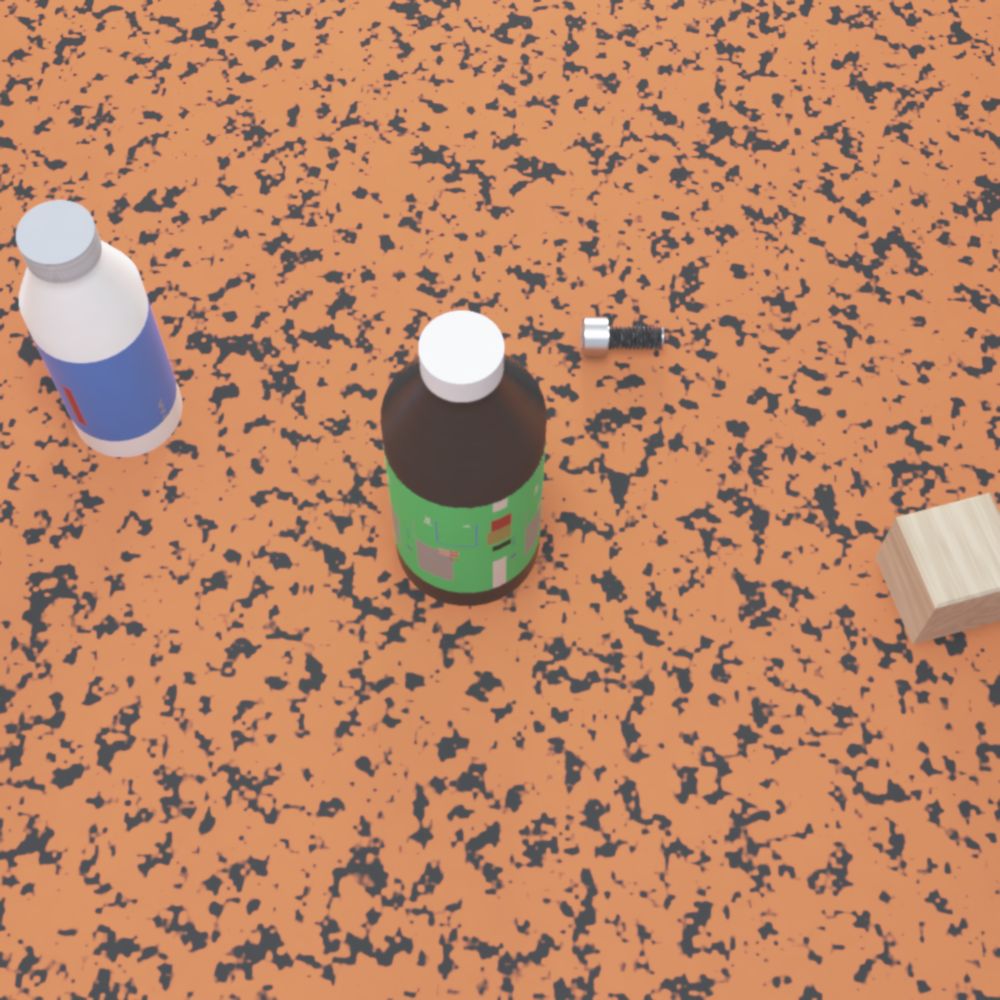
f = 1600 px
pixel (761, 762) depth from viewpoint (cm)	66
the bolt at (617, 337) observed depth (cm)	74
the block at (944, 567) distance from viewpoint (cm)	66
farther one between the bottle at (465, 463) and pixel (498, 151)	pixel (498, 151)
pixel (98, 649)–the bolt at (617, 337) distance (cm)	27
Euclidean the block at (944, 567)–the bottle at (465, 463) (cm)	21
pixel (475, 308) rearward offset from pixel (388, 413) (cm)	16
